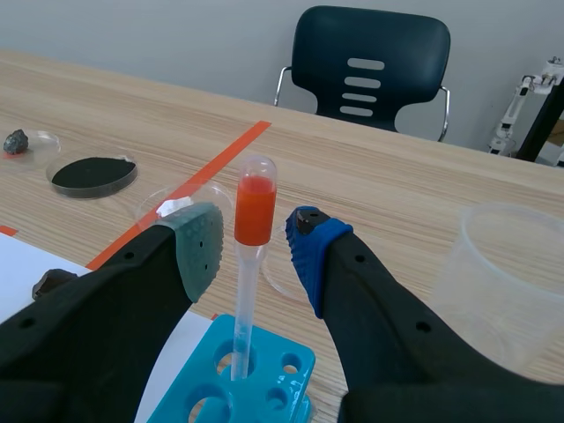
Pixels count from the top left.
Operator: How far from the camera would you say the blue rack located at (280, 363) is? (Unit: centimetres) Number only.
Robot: 15.0
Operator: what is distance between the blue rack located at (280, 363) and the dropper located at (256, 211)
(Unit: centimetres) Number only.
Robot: 8.8
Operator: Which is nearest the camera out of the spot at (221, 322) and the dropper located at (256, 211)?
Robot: dropper located at (256, 211)
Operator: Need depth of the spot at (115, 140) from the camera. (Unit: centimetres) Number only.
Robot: 43.7
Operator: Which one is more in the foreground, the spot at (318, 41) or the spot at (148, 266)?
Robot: spot at (148, 266)
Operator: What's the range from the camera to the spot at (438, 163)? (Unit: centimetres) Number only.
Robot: 44.7
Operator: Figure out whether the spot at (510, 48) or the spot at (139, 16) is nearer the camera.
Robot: spot at (139, 16)
